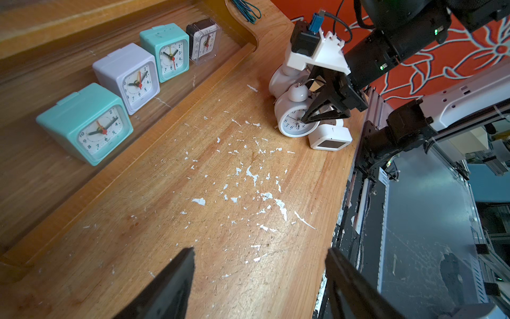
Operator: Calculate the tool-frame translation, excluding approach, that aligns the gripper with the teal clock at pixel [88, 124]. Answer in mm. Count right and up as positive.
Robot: (-160, 35)
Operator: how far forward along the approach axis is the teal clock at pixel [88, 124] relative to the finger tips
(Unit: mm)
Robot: 101
